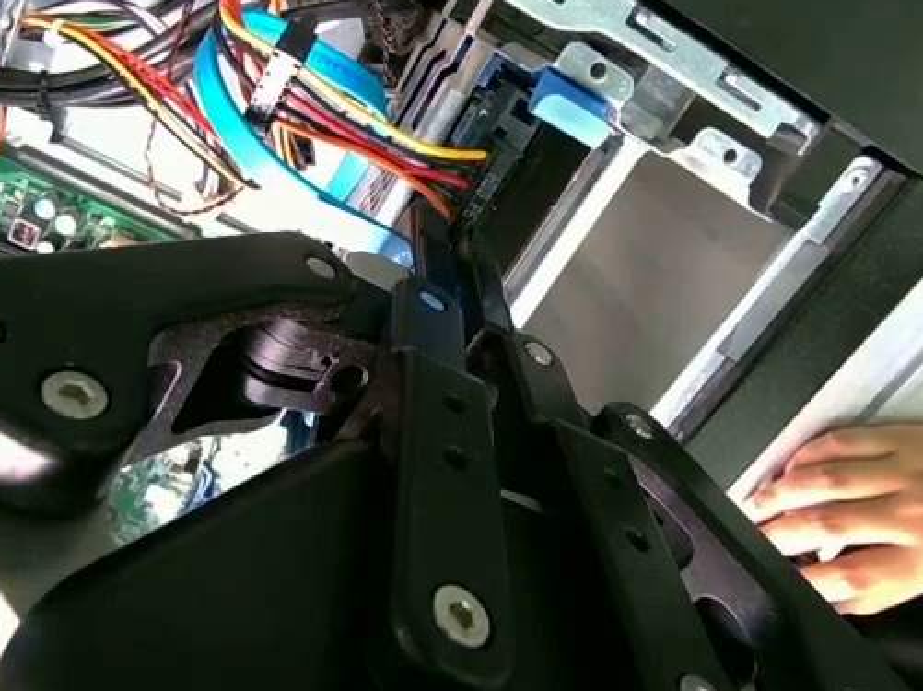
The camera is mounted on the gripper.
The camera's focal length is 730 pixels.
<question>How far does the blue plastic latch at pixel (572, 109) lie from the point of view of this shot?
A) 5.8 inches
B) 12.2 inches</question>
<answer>A) 5.8 inches</answer>
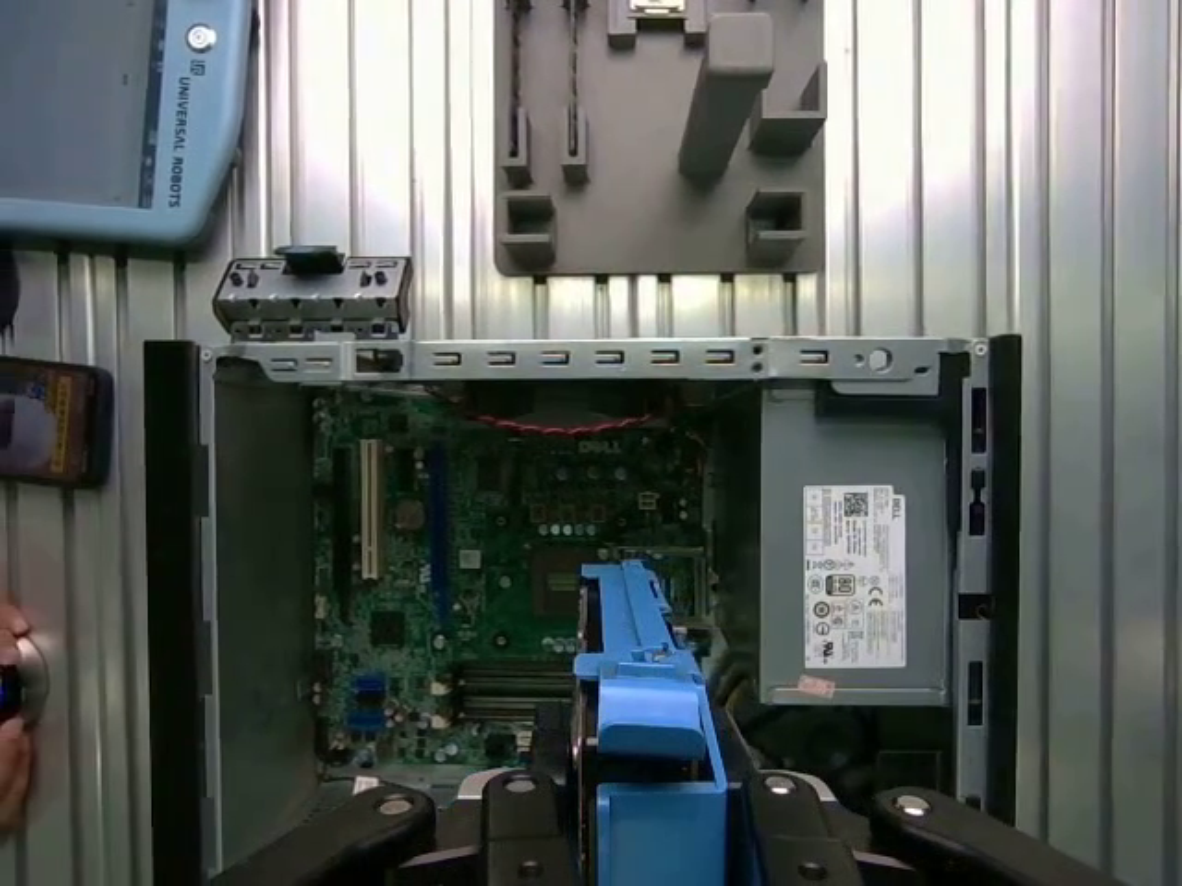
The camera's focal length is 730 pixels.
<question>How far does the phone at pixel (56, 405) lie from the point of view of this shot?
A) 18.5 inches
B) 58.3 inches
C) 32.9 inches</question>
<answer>A) 18.5 inches</answer>
